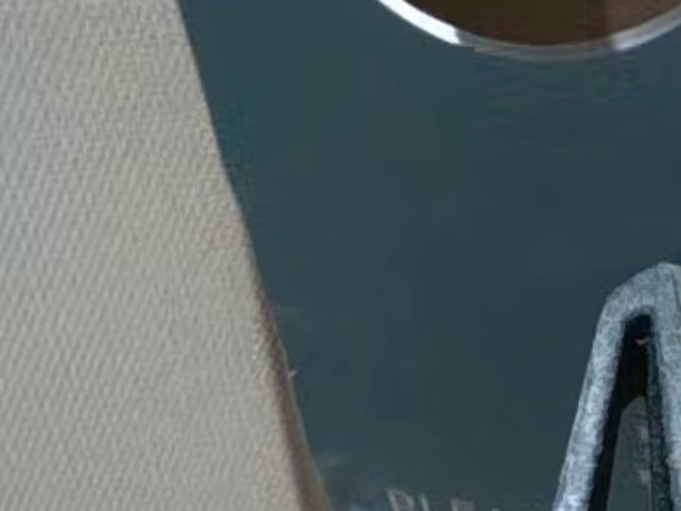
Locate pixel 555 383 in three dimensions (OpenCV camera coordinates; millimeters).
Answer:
(26, 15, 134)

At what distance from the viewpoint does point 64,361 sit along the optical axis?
197 mm

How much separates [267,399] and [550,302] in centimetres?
8.4

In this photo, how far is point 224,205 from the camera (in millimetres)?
189

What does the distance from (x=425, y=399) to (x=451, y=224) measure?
0.026m

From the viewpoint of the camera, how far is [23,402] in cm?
19.9

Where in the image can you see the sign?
(586, 149)

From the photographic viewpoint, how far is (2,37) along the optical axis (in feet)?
0.582

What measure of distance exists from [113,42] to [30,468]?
7.4 centimetres

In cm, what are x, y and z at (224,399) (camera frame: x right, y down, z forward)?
(-1.9, 2.5, 20.2)

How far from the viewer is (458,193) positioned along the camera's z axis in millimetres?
127

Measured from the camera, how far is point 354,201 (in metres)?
0.134

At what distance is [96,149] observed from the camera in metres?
0.184

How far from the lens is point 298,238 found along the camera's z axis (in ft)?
0.458
